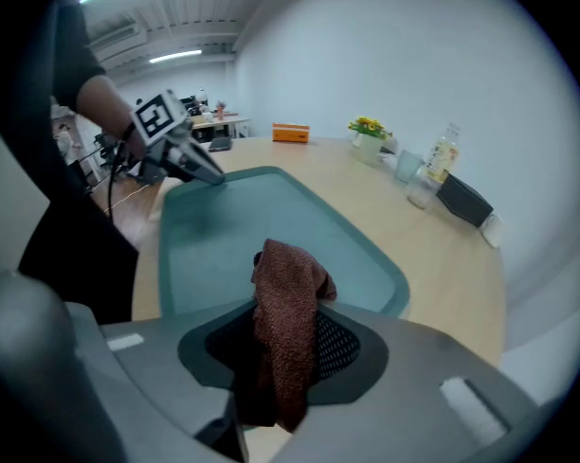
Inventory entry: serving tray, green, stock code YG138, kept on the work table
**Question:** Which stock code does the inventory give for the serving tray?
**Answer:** YG138

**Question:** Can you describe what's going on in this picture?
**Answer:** A gripper in the foreground holds a brown cloth over a green tray on a light wooden table, while a person at the left works a second gripper near the tray's far edge. Yellow flowers, a clear bottle, glasses and a few other items sit along the white wall. Behind them is a room with more tables and a bright ceiling light.

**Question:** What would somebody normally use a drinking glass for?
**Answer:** It is normally used for holding a drink.

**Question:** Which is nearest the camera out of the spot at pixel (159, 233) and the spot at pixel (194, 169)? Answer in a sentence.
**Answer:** That's the spot at pixel (159, 233).

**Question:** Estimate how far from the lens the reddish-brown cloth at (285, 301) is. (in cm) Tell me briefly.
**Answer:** About 8 centimetres from the camera.

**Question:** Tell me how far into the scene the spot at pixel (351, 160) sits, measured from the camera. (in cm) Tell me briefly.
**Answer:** Close to 45 centimetres.

